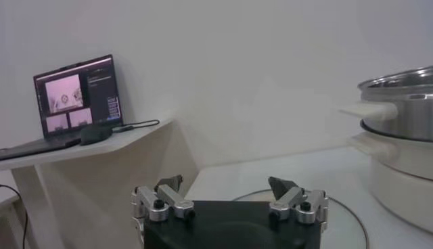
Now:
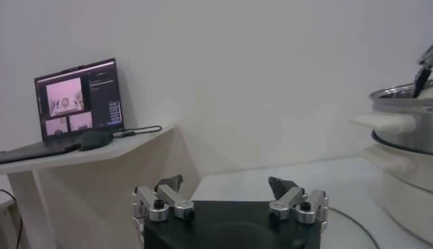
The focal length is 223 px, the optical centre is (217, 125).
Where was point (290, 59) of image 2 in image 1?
[284, 52]
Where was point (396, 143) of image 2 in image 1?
[381, 130]
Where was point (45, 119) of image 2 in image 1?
[46, 116]
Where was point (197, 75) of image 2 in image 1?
[193, 69]
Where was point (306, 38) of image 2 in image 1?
[299, 31]
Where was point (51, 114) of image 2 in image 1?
[51, 111]
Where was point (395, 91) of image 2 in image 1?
[383, 80]
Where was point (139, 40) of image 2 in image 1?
[135, 36]
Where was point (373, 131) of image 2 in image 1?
[362, 120]
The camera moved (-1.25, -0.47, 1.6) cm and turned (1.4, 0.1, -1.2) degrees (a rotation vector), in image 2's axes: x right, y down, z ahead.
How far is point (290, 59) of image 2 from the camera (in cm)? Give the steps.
Same point in image 1: (284, 52)
Lens distortion: small
With the camera's turn undone = (284, 52) rotated by (-1.4, -0.1, 1.2) degrees = (285, 59)
Disparity in x = 285 - 290 = -5 px, too small to triangulate
Estimated depth ≈ 67.5 cm
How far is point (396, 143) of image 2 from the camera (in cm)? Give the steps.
Same point in image 1: (381, 130)
Lens distortion: small
With the camera's turn undone = (381, 130) rotated by (-1.4, -0.1, 1.2) degrees = (380, 139)
Disparity in x = 380 - 396 = -16 px
Pixels from centre = 380 - 217 = 163 px
Depth = (focal length · move right - pixels from centre · move ahead) / disparity = (223 · (-1.25) - 163 · 1.6) / (-16) = (-278.75 - 260.8) / (-16) = -539.55 / (-16) = 33.7 cm
